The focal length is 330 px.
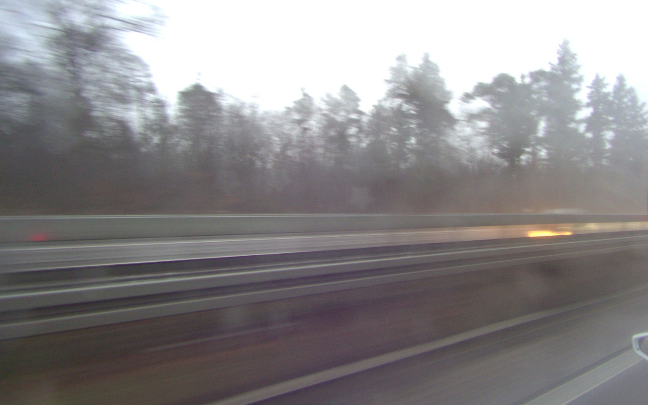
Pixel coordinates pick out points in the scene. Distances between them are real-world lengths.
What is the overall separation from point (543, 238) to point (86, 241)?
8.04 meters

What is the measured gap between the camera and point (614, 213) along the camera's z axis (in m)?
8.24

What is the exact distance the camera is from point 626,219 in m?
8.46

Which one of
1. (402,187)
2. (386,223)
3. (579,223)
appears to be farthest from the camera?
(402,187)

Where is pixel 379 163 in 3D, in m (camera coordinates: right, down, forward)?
(5.56, -4.13, 34.57)

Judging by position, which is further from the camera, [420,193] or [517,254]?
[420,193]

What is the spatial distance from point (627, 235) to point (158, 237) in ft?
33.8

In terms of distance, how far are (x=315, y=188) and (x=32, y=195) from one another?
29506 millimetres

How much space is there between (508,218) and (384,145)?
28.5 m

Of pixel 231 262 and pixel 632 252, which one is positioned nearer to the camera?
pixel 231 262

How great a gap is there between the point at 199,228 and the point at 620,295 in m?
6.80

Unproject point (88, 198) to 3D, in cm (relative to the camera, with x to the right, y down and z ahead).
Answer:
(-197, -5, 275)

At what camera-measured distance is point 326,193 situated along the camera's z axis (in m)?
33.8

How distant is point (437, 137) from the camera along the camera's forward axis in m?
47.1

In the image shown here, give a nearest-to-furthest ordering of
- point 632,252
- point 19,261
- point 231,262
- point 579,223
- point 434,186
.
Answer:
point 19,261 → point 231,262 → point 579,223 → point 632,252 → point 434,186

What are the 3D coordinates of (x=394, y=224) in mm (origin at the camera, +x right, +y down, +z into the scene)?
(898, 252, 4423)

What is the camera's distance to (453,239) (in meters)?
5.93

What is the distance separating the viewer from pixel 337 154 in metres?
32.3

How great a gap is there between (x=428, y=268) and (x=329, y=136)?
28763mm

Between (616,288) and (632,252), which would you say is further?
(632,252)

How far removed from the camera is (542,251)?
6.10 meters

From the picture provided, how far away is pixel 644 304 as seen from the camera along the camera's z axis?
5.39 metres

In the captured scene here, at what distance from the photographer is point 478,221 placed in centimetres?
539
